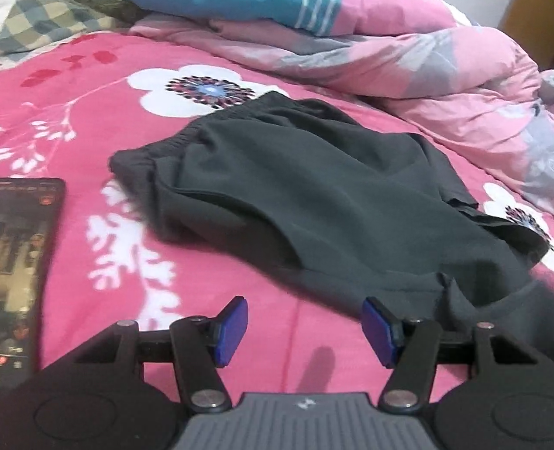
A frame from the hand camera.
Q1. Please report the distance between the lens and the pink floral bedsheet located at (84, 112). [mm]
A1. 302 millimeters.

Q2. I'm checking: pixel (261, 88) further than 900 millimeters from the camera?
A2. No.

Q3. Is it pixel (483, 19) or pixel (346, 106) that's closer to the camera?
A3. Pixel (346, 106).

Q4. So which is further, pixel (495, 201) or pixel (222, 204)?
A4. Pixel (495, 201).

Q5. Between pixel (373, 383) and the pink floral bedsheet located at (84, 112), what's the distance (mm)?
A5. 372 millimeters.

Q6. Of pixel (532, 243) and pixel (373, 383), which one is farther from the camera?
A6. Pixel (532, 243).

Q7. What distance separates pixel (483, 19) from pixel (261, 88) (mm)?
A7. 2295 millimeters.

